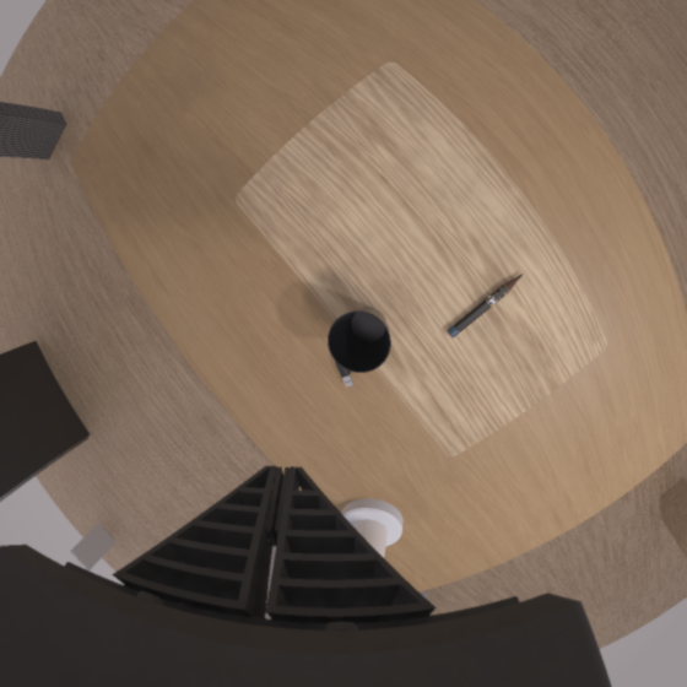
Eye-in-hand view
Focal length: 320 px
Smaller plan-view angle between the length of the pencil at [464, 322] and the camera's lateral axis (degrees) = 43
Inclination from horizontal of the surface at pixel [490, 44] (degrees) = 0
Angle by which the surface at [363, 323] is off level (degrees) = 0
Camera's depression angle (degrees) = 70
